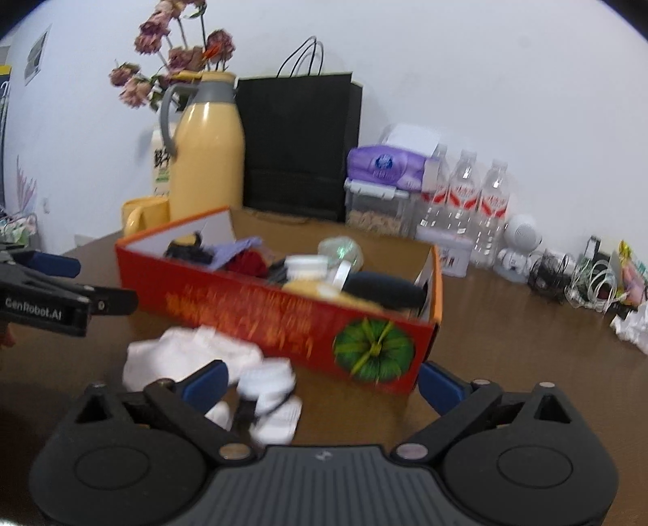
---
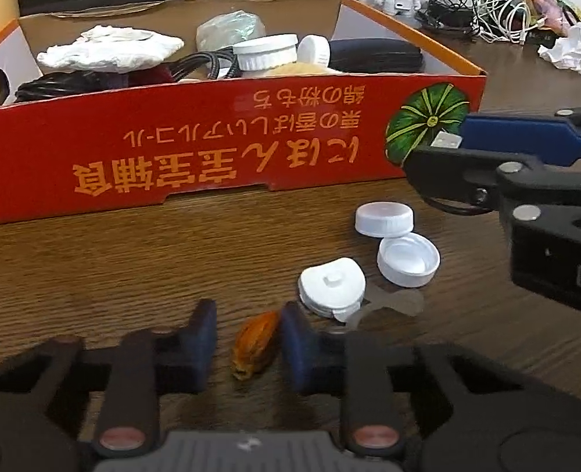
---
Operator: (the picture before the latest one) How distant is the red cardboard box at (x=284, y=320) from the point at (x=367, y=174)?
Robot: 349 millimeters.
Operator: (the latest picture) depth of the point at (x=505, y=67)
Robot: 511 millimeters.
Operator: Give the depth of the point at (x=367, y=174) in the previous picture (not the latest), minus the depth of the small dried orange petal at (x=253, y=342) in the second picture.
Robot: 321 millimeters.
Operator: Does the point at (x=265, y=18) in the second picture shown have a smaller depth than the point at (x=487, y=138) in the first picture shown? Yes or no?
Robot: Yes.
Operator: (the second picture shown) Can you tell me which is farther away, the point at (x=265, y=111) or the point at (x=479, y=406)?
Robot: The point at (x=265, y=111).
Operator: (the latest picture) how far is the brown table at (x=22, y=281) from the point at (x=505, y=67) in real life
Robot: 595 millimeters.
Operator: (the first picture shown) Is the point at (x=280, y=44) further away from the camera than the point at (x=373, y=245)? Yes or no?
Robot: Yes.
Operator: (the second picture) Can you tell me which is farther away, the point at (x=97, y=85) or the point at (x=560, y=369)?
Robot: The point at (x=97, y=85).
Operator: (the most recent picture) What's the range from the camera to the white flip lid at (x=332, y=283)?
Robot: 181 millimeters.
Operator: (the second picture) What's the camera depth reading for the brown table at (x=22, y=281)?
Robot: 179 millimeters.
